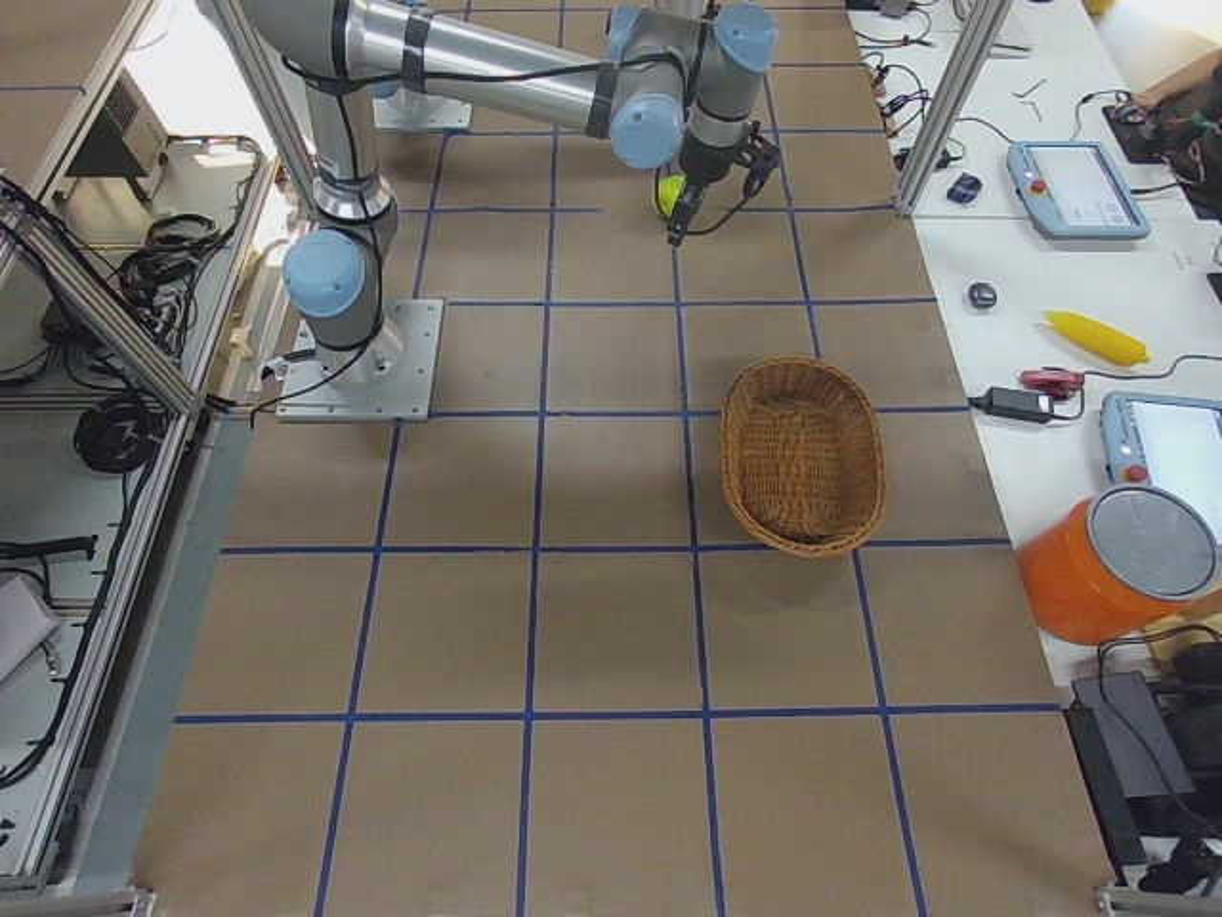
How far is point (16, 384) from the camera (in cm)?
199.2
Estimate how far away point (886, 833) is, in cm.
87.3
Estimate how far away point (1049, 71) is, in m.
1.771
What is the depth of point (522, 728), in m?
0.937
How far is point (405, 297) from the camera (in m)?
1.303
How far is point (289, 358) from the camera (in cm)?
121.9
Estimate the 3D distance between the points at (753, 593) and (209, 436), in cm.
177.3
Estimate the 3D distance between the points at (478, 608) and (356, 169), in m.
0.652
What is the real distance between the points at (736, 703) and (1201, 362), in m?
1.126
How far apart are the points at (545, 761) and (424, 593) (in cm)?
29.3
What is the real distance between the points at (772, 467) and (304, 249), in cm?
77.9
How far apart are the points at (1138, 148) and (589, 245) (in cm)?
129.0
